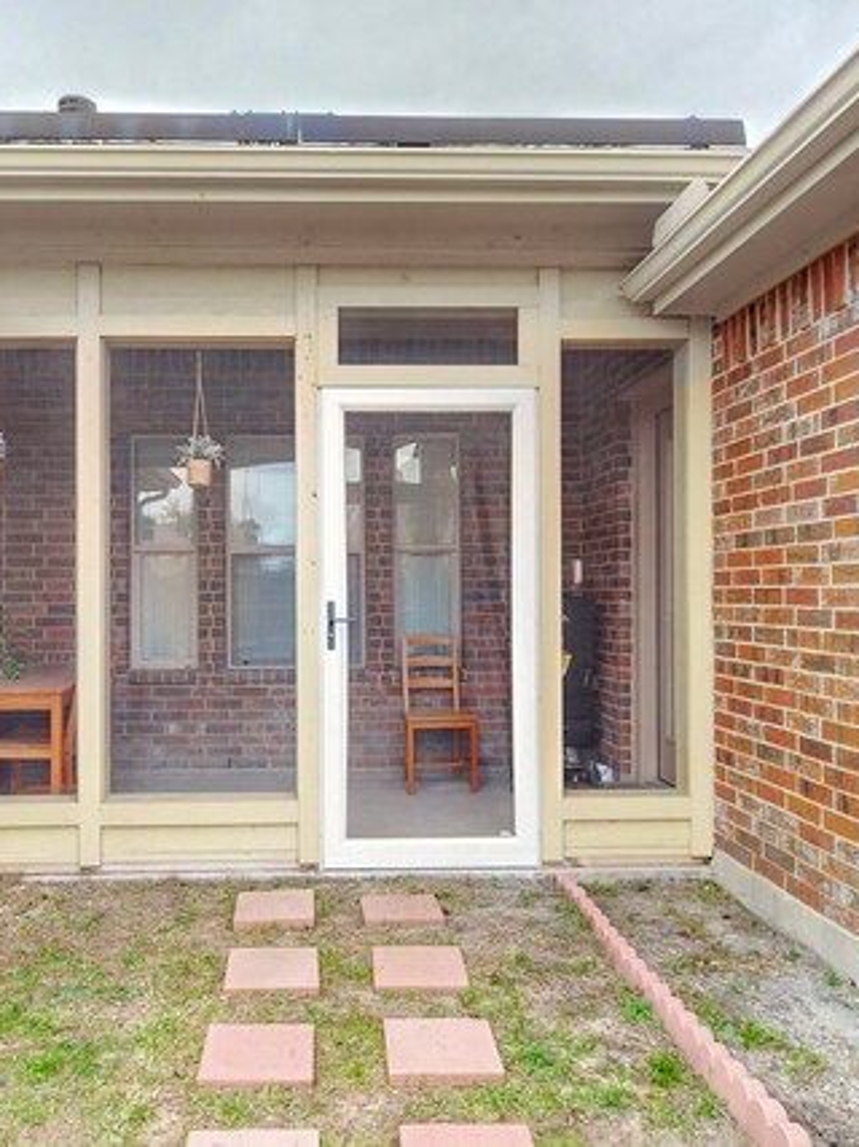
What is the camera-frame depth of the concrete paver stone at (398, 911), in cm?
309.8
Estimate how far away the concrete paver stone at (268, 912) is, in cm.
310.7
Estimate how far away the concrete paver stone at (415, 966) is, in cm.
263.7
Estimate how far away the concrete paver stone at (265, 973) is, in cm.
262.7
